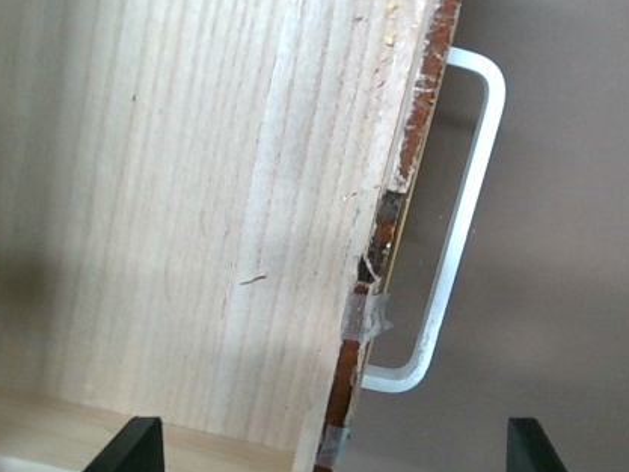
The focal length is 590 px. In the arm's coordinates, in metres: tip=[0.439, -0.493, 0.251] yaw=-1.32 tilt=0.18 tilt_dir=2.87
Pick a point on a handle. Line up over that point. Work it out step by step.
Handle: at (405, 377)
Where the gripper would land: (366, 321)
Offset right in the image ≈ 0.013 m
Offset up in the image ≈ -0.045 m
Image right, in the arm's axes = (cos(yaw), sin(yaw)) = (cos(-1.32), sin(-1.32)) = (0.248, -0.969)
Image up, in the arm's axes = (-sin(yaw), cos(yaw)) = (0.969, 0.248)
Move = offset right × image right + offset up × image up = 0.013 × (0.248, -0.969) + (-0.045) × (0.969, 0.248) = (-0.040, -0.024) m
Goal = tip + move = (0.439, -0.493) + (-0.040, -0.024) = (0.399, -0.517) m
Distance to move = √((-0.040)² + (-0.024)²) = 0.047 m
Lined up already (within 0.02 m)? 0.047 ≥ 0.02, so no
